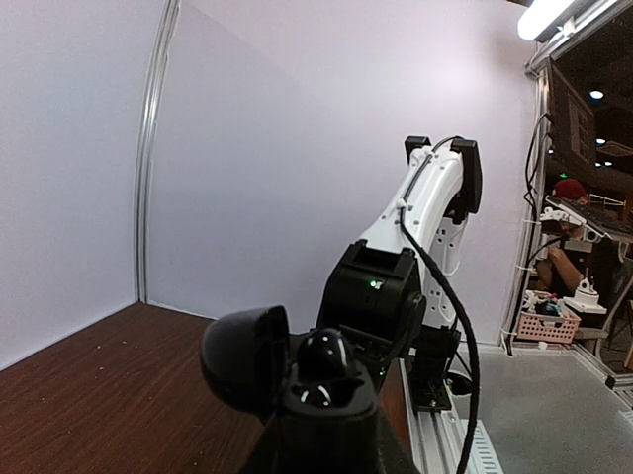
Operator: Give me the range from the camera to the spot at pixel (39, 206).
Robot: Relative to the camera, the spot at pixel (39, 206) sits at a depth of 497 mm.
Operator: Give me the range from the camera to the spot at pixel (271, 180).
Robot: Relative to the camera, the spot at pixel (271, 180) sits at a depth of 794 mm.
Operator: Give me the range from the camera to the spot at pixel (143, 406).
Robot: Relative to the camera, the spot at pixel (143, 406) sits at a depth of 420 mm.
Operator: Give me the range from the camera to the spot at pixel (394, 215).
Robot: Relative to the camera, the spot at pixel (394, 215) sits at a depth of 313 mm.
Operator: Give me the range from the camera to the spot at pixel (462, 13).
Robot: Relative to the camera, the spot at pixel (462, 13) sits at a depth of 664 mm.
Operator: Give me the range from the camera to the spot at pixel (453, 448).
Robot: Relative to the camera, the spot at pixel (453, 448) sits at a depth of 401 mm.
Operator: From where this photo was taken, how far away is the spot at pixel (220, 169)?
Robot: The spot at pixel (220, 169) has a depth from the camera of 807 mm.
